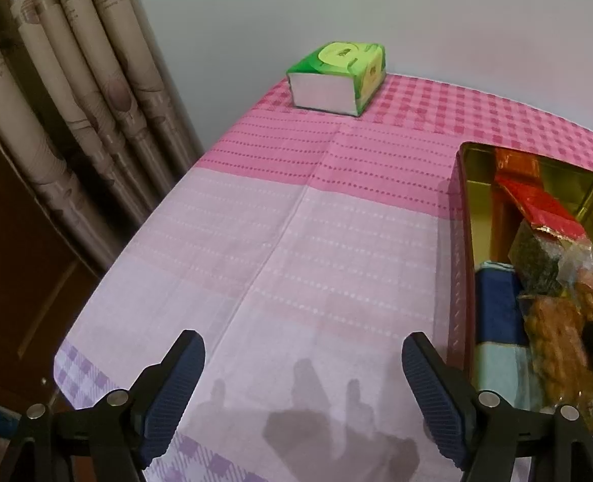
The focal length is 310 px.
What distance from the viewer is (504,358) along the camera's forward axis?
0.151 metres

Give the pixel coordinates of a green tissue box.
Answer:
[339, 77]

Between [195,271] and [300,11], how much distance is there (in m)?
0.444

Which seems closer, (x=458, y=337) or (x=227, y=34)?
(x=458, y=337)

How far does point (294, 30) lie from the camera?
1.464ft

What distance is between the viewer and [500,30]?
29.1cm

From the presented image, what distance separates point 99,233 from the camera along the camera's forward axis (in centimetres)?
62.3

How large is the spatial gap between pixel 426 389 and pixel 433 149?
0.289 meters

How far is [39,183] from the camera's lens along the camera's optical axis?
457 mm

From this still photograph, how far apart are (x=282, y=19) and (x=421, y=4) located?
0.234 meters

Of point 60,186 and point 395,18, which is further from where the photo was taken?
point 60,186

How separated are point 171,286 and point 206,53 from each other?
539 mm

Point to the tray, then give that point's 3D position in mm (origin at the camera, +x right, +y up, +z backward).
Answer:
[471, 264], at (104, -13, -165)

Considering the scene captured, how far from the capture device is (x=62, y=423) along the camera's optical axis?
0.054 m

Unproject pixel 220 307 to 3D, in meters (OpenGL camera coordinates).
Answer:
(-0.058, -0.050, -0.228)

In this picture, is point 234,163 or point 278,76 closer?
point 234,163

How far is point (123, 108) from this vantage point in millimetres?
578

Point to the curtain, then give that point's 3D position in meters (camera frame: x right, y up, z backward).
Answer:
[63,75], at (-0.455, 0.328, -0.415)

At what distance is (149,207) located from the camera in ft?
2.407

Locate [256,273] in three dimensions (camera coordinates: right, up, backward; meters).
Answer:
(-0.031, -0.026, -0.241)
